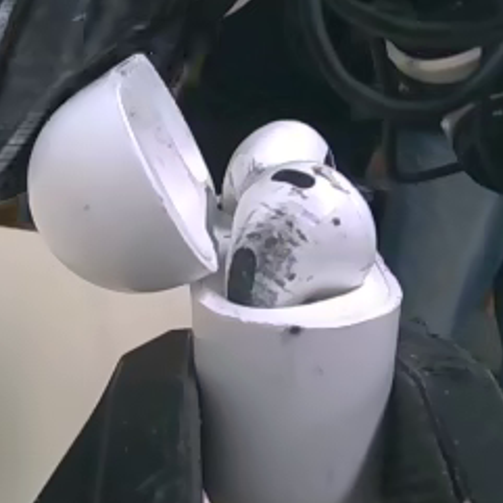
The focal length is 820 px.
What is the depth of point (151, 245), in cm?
8.0
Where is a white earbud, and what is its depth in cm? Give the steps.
Location: (303, 226)
Endpoints: (232, 235), (374, 235)
Span in pixels = 374 − 232 = 142 px
Actual span ≈ 1.3 cm
Distance from the camera = focal length × actual span / span in pixels = 820 × 1.3 / 142 = 7.5 cm
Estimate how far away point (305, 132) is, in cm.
8.8
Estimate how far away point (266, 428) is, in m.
0.07
